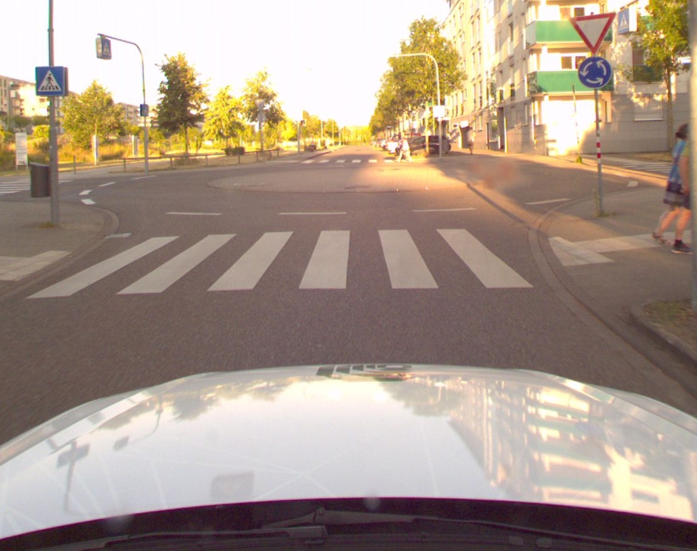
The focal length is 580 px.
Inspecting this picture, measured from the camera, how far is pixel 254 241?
31.4 feet

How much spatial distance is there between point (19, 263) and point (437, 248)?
5.98 meters

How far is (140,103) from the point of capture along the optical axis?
26.6 metres

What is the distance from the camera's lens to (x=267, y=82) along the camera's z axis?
41540 mm

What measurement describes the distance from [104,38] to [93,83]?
87.1ft

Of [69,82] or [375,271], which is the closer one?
[375,271]

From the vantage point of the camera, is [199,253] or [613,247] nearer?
[613,247]

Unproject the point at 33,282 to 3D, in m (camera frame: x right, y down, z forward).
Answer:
(-3.84, 0.05, 7.36)

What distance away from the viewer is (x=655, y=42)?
24656mm

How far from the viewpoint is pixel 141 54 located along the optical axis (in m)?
26.2

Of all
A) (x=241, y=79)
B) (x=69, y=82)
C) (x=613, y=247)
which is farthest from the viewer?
(x=241, y=79)

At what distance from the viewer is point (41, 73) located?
37.0 ft

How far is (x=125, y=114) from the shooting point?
48.8m

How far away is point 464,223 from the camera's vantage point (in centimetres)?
1095

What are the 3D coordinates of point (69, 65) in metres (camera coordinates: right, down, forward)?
(-5.66, -4.14, 11.22)

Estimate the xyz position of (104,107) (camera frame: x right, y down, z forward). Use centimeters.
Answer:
(-2018, -1352, 4650)

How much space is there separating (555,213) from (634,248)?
417 cm

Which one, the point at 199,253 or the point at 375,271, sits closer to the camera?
the point at 375,271

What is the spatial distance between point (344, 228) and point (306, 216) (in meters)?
1.77

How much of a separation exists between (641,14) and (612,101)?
17.1 ft

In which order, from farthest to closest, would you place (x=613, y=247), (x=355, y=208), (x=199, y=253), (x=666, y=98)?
1. (x=666, y=98)
2. (x=355, y=208)
3. (x=199, y=253)
4. (x=613, y=247)

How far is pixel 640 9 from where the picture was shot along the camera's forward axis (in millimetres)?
30644

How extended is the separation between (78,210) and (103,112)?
36.5 metres
